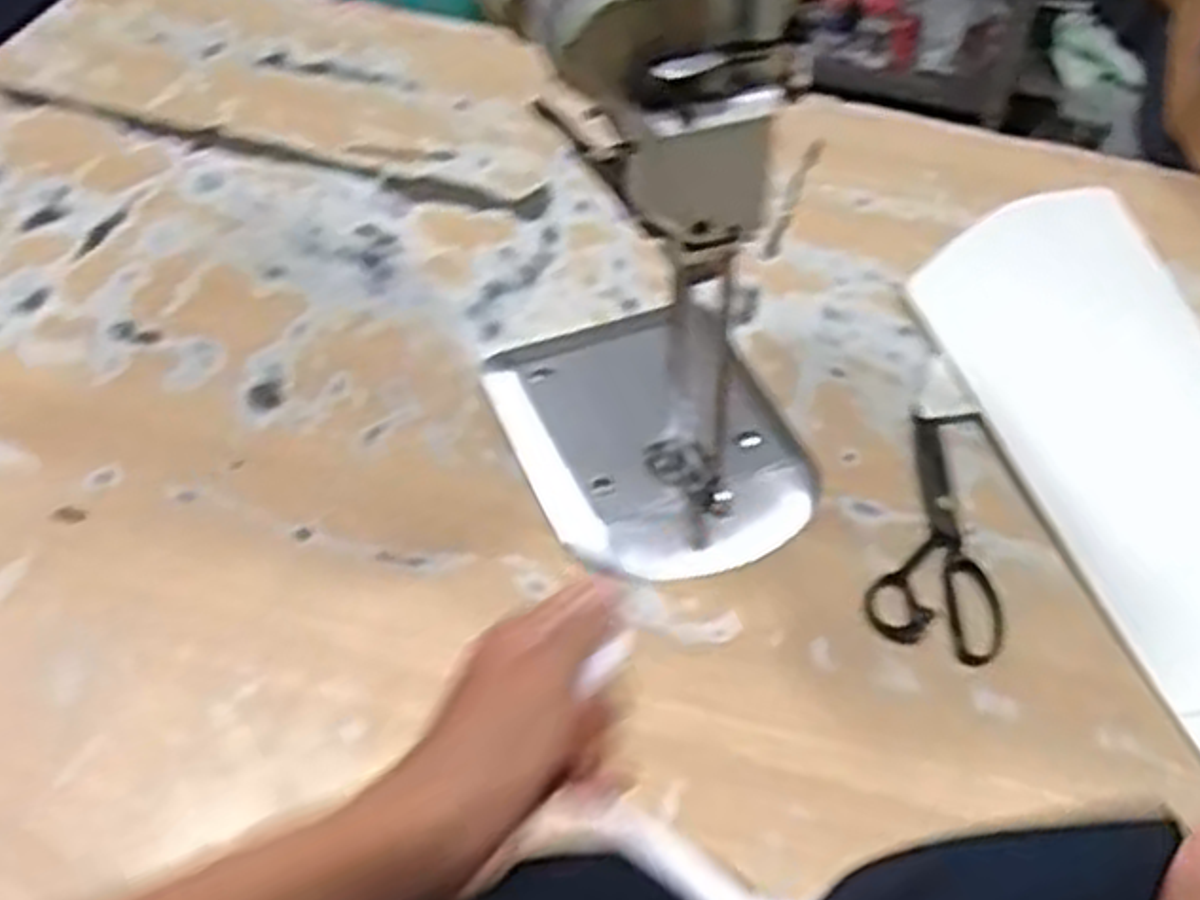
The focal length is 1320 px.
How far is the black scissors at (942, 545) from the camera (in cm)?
93.8
